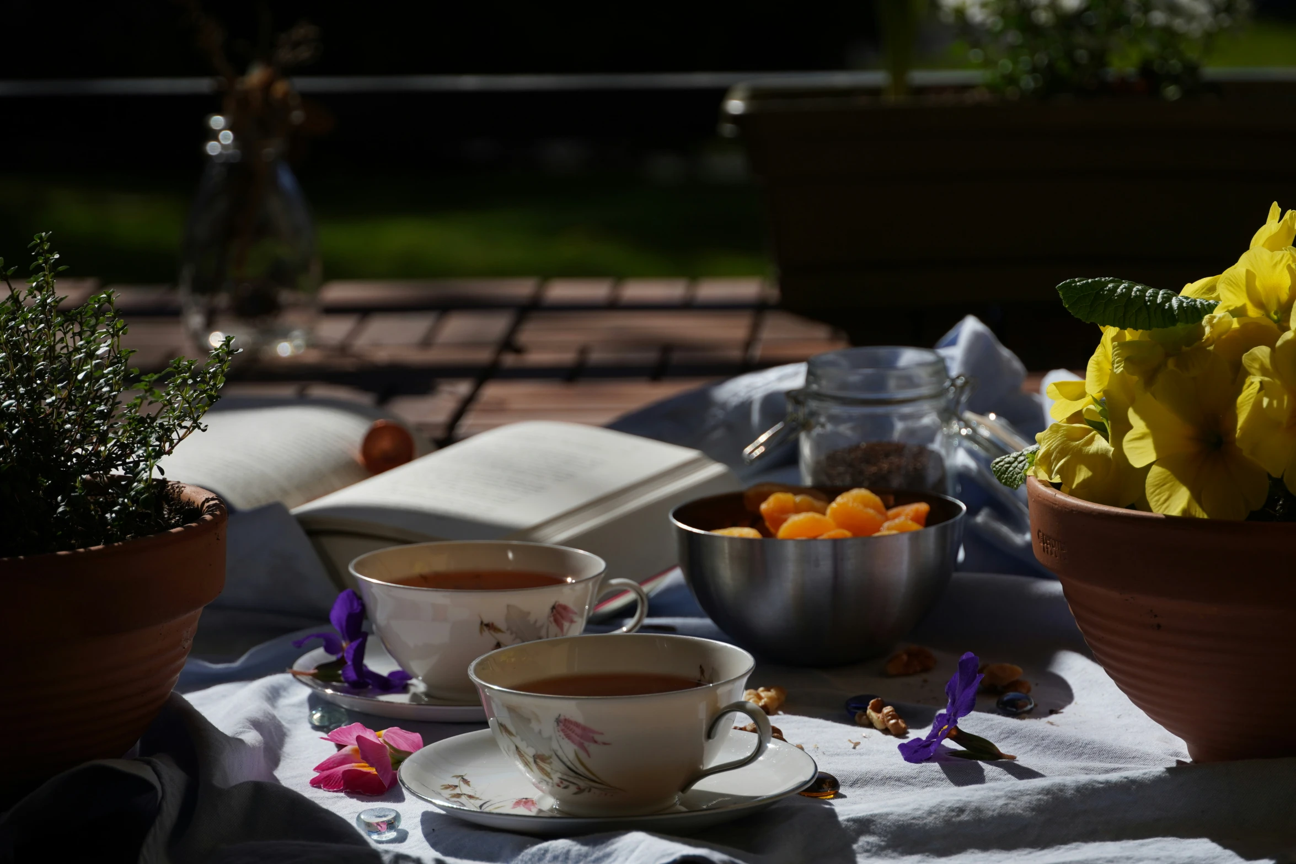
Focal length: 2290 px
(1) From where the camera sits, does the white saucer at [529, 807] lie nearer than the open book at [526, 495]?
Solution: yes
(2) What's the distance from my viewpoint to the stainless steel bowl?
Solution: Estimated at 95.8 centimeters.
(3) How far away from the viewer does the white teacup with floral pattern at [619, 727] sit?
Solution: Somewhere near 79.2 centimeters.
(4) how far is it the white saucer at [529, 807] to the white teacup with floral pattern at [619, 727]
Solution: Roughly 5.0 centimeters.
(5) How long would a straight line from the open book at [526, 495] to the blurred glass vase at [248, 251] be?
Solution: Just about 54.6 centimeters.
